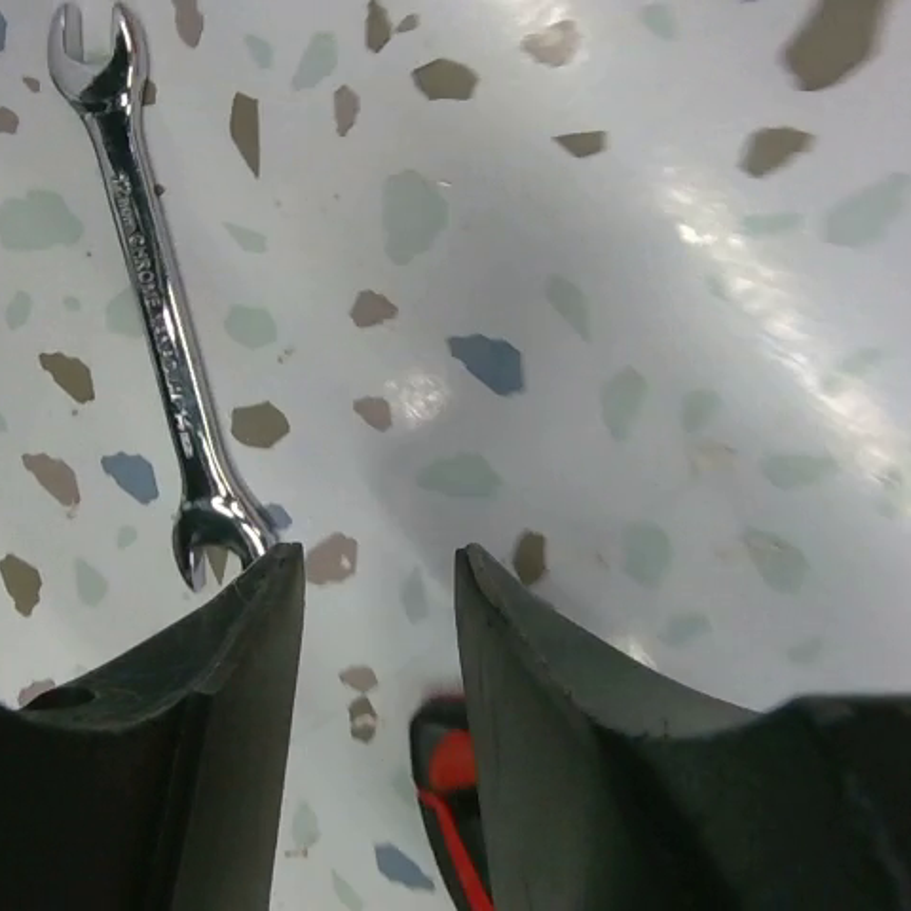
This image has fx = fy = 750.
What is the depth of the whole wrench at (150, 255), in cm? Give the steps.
Physical span ≈ 12.5 cm
Edge pixels: (100, 60), (225, 548)
Span in the image = √((225 − 100)² + (548 − 60)²) = 504 px
Distance from the camera = focal length × physical span ÷ span in the image = 750 × 12.5 ÷ 504 = 18.6 cm
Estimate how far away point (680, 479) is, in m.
0.165
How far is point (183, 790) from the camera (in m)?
0.063
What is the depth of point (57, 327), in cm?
20.0
